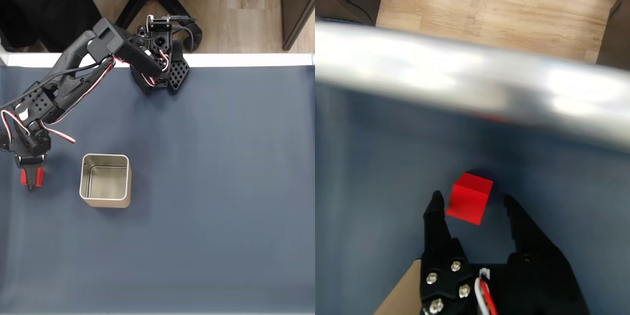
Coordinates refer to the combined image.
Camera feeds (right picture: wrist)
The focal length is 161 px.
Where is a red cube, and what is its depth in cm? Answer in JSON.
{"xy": [468, 199], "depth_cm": 12.6}
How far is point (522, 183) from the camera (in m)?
0.144
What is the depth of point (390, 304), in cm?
12.2
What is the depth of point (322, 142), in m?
0.164
